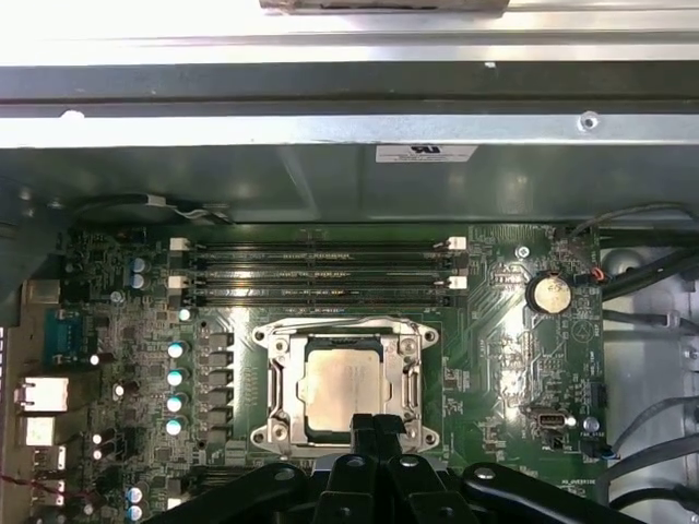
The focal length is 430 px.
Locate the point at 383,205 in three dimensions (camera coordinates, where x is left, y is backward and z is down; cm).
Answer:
(-1.7, -20.8, -3.0)

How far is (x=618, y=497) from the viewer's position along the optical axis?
0.799ft

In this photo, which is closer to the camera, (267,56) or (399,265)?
(267,56)

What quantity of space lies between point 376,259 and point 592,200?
0.110 m

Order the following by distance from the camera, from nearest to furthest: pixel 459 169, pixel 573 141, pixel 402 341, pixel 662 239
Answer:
1. pixel 573 141
2. pixel 459 169
3. pixel 402 341
4. pixel 662 239

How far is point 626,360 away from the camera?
25.4 centimetres

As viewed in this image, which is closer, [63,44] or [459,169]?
[63,44]

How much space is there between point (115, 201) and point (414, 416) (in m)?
0.183

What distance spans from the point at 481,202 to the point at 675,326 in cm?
15.5

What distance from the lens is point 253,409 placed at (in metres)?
0.241

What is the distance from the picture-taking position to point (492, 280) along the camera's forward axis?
244 mm

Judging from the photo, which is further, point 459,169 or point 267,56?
point 459,169

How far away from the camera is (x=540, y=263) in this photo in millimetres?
245

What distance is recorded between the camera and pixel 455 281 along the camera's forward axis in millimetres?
227

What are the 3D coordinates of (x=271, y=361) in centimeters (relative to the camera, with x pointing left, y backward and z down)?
(4.2, -23.9, 5.2)

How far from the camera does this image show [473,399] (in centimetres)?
24.0

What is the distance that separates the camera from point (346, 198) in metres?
0.193

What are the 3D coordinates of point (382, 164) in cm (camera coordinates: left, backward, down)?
(-1.2, -14.4, -3.5)

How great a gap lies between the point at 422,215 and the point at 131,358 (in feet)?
0.597

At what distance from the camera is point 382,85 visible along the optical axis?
96 millimetres

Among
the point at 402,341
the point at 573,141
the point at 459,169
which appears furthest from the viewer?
the point at 402,341

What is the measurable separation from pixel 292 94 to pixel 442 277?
0.162 m
